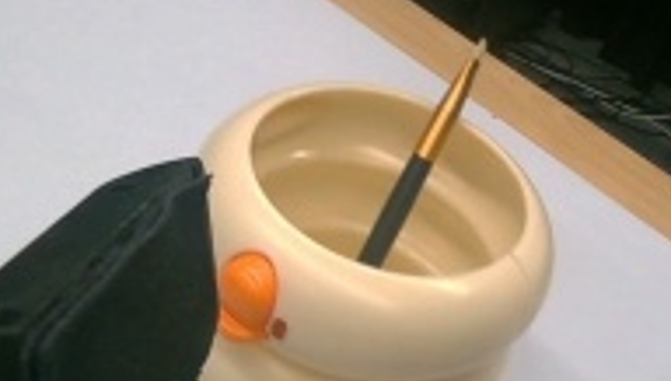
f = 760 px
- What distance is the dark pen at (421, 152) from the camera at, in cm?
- 23.2 centimeters
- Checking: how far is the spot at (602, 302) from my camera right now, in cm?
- 34.0 centimeters
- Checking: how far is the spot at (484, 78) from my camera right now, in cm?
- 51.2 centimeters
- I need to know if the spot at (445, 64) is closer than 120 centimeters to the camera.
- yes
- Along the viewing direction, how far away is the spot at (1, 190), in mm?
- 310 millimeters
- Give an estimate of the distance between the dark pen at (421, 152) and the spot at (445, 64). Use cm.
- 29.0 centimeters
